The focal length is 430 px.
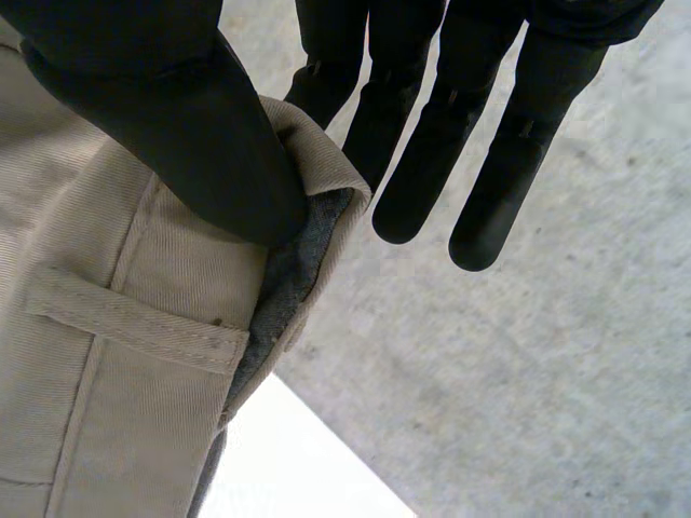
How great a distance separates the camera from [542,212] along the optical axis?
23.97 inches

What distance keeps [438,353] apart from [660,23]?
547mm

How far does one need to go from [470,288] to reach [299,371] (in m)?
0.305

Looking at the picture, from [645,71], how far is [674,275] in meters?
0.280

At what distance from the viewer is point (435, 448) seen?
0.651 metres

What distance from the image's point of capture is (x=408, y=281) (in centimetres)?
65.7

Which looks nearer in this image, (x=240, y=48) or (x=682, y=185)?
(x=682, y=185)

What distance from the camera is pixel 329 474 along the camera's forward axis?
0.590 meters

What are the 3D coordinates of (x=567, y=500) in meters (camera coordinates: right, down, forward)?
(0.324, 0.352, 0.605)

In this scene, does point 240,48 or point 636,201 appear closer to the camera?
point 636,201

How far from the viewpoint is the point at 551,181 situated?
23.84 inches

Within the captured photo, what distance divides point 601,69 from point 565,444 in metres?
0.532

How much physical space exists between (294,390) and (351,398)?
9.7 centimetres

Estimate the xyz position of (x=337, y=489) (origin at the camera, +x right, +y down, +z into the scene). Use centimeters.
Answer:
(-0.6, 31.7, 57.2)

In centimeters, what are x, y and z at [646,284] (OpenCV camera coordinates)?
(41.7, 3.9, 57.6)

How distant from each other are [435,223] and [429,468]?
37.8cm

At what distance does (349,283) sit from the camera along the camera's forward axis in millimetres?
680

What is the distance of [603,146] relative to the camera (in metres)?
0.588

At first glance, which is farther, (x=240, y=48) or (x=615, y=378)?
(x=240, y=48)

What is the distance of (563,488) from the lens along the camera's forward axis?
606mm

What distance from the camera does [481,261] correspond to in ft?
0.450
